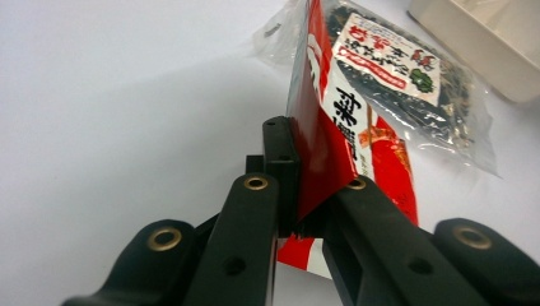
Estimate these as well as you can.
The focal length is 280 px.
So how far away from us is the spot at pixel (33,58) in this picture (centimeters)?
Answer: 20.3 centimetres
Which of the spot at pixel (335,41) and the spot at pixel (355,272) is at the front, depth-wise?
Answer: the spot at pixel (355,272)
Pick the nearer of the spot at pixel (189,101) and the spot at pixel (215,202).
Answer: the spot at pixel (215,202)
